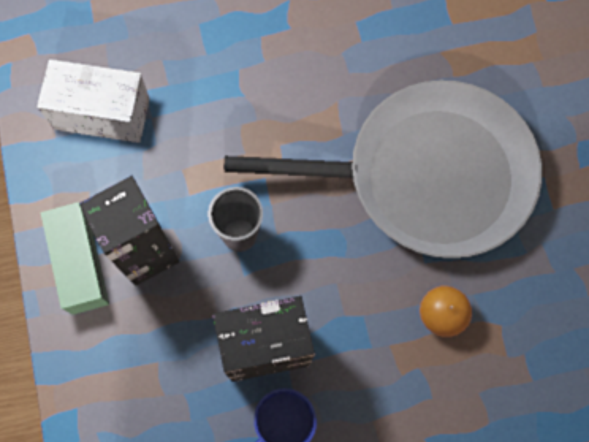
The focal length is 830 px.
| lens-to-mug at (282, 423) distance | 104.1 cm |
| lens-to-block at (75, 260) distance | 103.2 cm |
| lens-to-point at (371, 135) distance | 111.6 cm |
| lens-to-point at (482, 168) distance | 112.9 cm |
